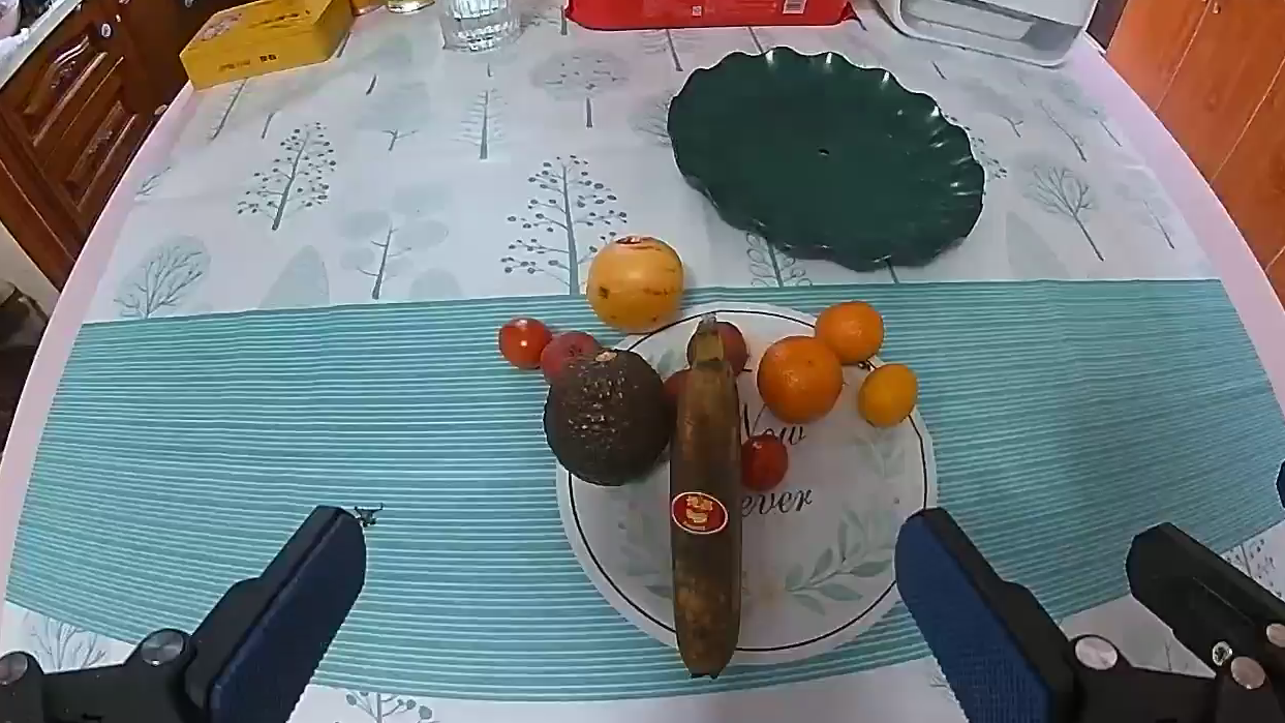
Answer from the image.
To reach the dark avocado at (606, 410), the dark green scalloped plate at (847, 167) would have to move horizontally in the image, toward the left.
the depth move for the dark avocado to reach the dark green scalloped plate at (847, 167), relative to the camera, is farther
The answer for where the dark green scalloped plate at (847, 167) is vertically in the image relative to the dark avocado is up.
